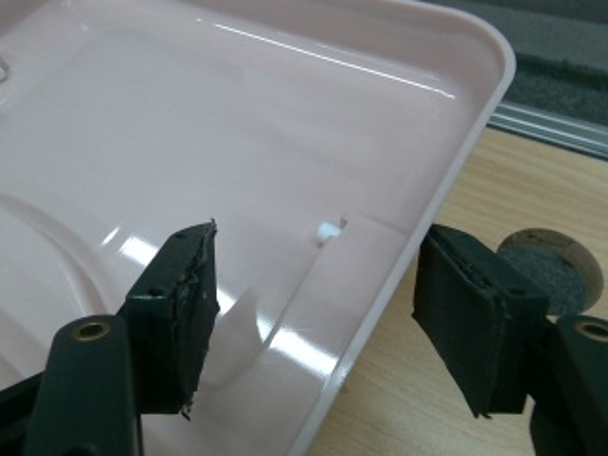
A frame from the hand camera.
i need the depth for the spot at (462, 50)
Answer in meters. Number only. 0.140
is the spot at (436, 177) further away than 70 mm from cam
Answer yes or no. Yes.
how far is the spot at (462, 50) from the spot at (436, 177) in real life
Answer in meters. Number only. 0.043
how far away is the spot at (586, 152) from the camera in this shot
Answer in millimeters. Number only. 970
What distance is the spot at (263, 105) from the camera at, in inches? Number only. 6.8
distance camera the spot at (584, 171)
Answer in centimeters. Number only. 24.6
